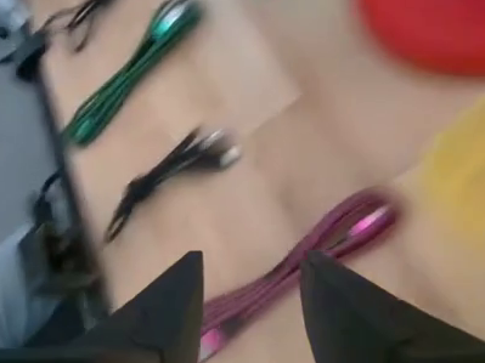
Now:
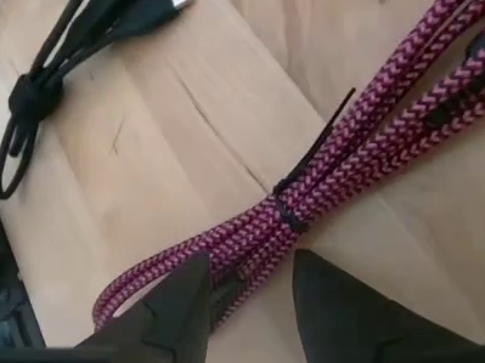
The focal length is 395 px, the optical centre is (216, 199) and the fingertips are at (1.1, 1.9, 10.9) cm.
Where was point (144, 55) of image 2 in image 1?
[204, 181]
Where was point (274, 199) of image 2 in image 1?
[269, 279]
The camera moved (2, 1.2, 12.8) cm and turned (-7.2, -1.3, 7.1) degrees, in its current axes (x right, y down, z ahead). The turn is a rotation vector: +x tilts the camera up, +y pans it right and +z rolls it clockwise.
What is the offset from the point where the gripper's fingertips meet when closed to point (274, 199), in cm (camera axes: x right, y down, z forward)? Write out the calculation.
Same point in image 1: (269, 279)
Lens distortion: small, but there's too little parallax to triangulate reliably
Estimated depth ≈ 9.9 cm
Right of the camera = (x - centre x) × depth / focal length = (274 - 216) × 9.9 / 395 = 1.5 cm
Down from the camera = (y - centre y) × depth / focal length = (199 - 199) × 9.9 / 395 = 0.0 cm
Offset = (right, down, depth) - fingertips = (1.5, 0.0, 9.9) - (1.1, 1.9, 10.9) = (0.4, -1.9, -1.0) cm
Would closing now pinch that exact spot? no
